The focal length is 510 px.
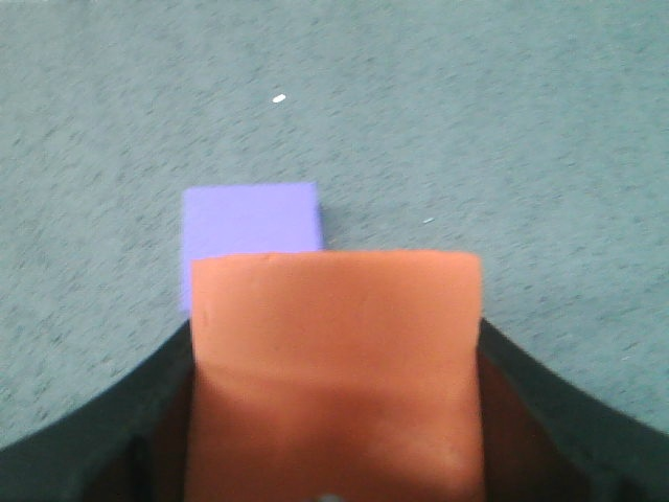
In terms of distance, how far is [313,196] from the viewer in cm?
24.2

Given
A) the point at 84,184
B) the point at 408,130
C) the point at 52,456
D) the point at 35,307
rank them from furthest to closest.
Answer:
the point at 408,130
the point at 84,184
the point at 35,307
the point at 52,456

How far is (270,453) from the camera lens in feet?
0.296

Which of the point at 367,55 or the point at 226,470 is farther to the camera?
the point at 367,55

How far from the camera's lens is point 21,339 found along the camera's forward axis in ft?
0.865

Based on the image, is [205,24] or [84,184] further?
[205,24]

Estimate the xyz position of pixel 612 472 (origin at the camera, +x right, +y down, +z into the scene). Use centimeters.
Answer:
(3.4, 3.0, 6.3)

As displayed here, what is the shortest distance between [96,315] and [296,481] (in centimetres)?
21.8

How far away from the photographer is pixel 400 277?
97mm

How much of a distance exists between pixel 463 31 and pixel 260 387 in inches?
14.20

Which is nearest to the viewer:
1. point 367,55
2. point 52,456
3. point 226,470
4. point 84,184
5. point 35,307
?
point 52,456

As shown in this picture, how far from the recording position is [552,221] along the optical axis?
31.1 cm

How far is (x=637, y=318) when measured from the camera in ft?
0.928

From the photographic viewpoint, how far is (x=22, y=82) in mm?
346

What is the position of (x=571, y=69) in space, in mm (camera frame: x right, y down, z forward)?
(170, -114, 373)

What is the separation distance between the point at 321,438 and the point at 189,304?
0.196 m

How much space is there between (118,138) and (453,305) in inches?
11.34

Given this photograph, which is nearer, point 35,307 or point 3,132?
point 35,307

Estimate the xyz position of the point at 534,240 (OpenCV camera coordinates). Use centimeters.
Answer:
(11.8, 0.7, 30.4)

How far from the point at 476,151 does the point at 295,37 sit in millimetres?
157

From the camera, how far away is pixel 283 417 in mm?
91

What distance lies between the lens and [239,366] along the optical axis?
0.305ft

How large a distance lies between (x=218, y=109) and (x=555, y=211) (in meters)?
0.224
